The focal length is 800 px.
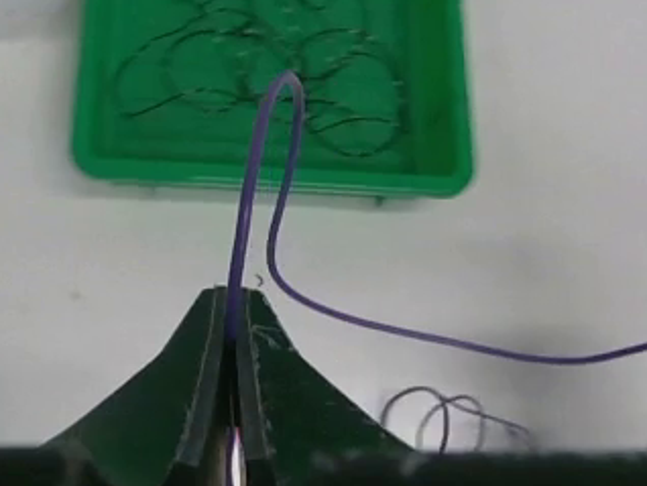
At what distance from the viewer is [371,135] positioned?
55.9cm

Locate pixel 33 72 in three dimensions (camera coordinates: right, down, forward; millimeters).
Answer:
(-199, -117, 527)

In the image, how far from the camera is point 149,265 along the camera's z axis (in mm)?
510

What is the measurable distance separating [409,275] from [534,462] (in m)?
0.511

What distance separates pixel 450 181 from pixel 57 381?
270 millimetres

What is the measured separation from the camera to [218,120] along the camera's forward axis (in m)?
0.541

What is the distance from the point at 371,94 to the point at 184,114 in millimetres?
133

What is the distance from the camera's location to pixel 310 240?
0.535 m

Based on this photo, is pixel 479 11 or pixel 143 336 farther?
pixel 479 11

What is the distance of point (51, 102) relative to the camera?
20.65 inches

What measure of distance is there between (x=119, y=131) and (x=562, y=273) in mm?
317

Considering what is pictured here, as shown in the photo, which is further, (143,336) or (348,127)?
(348,127)

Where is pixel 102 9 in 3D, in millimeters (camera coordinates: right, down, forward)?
(-142, -150, 496)

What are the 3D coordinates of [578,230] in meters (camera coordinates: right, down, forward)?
(0.176, -0.009, 0.575)

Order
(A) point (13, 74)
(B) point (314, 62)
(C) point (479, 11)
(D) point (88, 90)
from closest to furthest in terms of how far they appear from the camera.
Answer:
(D) point (88, 90) → (A) point (13, 74) → (B) point (314, 62) → (C) point (479, 11)

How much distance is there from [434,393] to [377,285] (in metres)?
0.078

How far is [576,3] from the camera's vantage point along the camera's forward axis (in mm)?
626

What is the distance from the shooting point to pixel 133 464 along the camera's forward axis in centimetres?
7.0

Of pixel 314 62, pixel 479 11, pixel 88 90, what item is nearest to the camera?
pixel 88 90

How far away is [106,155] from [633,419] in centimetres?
38.7

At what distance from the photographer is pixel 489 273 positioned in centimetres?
55.4

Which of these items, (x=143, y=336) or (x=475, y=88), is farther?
(x=475, y=88)

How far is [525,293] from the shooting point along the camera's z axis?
0.555m
